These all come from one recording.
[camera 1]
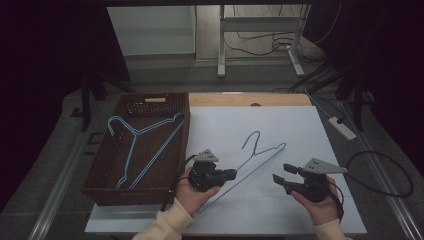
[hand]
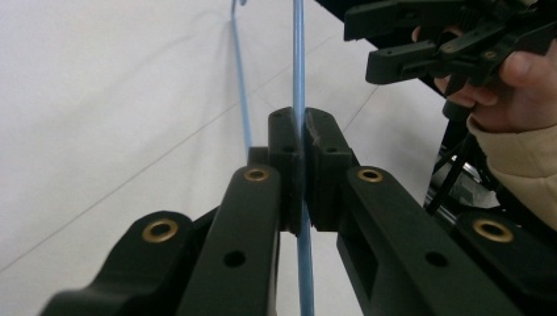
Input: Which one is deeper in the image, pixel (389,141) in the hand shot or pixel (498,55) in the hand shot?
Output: Pixel (389,141) in the hand shot.
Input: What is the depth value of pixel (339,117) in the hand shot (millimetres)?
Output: 308 mm.
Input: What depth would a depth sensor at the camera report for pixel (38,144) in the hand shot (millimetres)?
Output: 176 mm.
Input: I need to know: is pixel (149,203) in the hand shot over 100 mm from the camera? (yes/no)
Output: Yes.
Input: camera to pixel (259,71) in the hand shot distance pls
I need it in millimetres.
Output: 300 mm.
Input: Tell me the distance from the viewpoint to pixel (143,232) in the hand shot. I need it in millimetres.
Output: 62 mm.
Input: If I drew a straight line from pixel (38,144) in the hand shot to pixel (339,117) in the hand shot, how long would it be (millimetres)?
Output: 256 mm.
